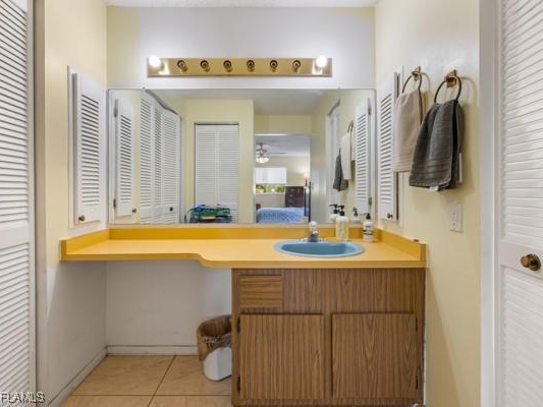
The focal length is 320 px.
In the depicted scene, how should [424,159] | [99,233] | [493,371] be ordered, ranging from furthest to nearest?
1. [99,233]
2. [424,159]
3. [493,371]

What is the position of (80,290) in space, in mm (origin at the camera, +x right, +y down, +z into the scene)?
(-1146, 525, 2002)

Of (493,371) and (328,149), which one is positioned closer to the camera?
(493,371)

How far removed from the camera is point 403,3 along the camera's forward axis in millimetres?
1729

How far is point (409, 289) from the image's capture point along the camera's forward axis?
161cm

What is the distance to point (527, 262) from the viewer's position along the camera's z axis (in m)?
0.96

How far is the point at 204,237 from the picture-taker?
2.28 metres

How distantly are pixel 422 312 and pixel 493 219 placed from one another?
683 mm

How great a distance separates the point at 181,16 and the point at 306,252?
5.90 ft

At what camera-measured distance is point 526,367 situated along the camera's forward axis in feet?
3.28

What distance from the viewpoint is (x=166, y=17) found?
224cm

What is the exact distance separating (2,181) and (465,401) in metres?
2.14

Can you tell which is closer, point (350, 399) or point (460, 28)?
point (460, 28)

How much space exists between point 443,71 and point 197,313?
6.88ft

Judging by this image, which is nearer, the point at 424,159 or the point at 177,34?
the point at 424,159

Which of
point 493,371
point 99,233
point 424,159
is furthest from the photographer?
point 99,233

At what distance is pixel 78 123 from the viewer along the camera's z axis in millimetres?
1920

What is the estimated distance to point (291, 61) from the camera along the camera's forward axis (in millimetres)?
2221

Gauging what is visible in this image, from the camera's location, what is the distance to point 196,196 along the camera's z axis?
232cm

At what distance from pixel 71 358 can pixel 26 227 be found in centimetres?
83

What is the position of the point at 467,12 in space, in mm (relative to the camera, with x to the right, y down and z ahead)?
(737, -719, 1196)

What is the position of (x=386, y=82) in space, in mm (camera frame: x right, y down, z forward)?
(713, -746, 1981)

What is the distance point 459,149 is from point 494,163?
0.48ft
